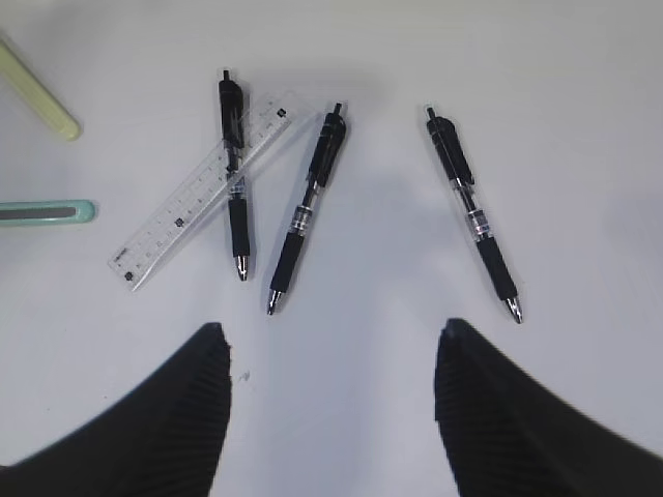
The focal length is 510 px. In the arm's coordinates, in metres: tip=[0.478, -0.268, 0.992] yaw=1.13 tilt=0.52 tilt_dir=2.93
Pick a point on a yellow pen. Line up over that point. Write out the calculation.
Yellow pen: at (54, 114)
Spot straight below the gripper: (363, 292)
Error right in the image ≈ -0.218 m
Error up in the image ≈ 0.126 m
Image right, in the arm's axes = (cos(yaw), sin(yaw)) = (cos(1.13), sin(1.13)) = (0.427, 0.904)
Image up, in the arm's axes = (-sin(yaw), cos(yaw)) = (-0.904, 0.427)
Move = error right * image right + error up * image up = -0.218 * (0.427, 0.904) + 0.126 * (-0.904, 0.427) = (-0.207, -0.143) m
Target = tip + move = (0.478, -0.268) + (-0.207, -0.143) = (0.271, -0.411) m
Length of the move = sqrt((-0.207)^2 + (-0.143)^2) = 0.252 m
Lined up already (within 0.02 m)? 0.252 >= 0.02, so no
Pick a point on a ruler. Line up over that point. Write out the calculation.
Ruler: at (203, 191)
Spot straight below the gripper: (363, 292)
Error right in the image ≈ -0.106 m
Error up in the image ≈ 0.068 m
Image right, in the arm's axes = (cos(yaw), sin(yaw)) = (cos(1.13), sin(1.13)) = (0.427, 0.904)
Image up, in the arm's axes = (-sin(yaw), cos(yaw)) = (-0.904, 0.427)
Move = error right * image right + error up * image up = -0.106 * (0.427, 0.904) + 0.068 * (-0.904, 0.427) = (-0.107, -0.067) m
Target = tip + move = (0.478, -0.268) + (-0.107, -0.067) = (0.371, -0.335) m
Length of the move = sqrt((-0.107)^2 + (-0.067)^2) = 0.126 m
Lined up already (within 0.02 m)? 0.126 >= 0.02, so no
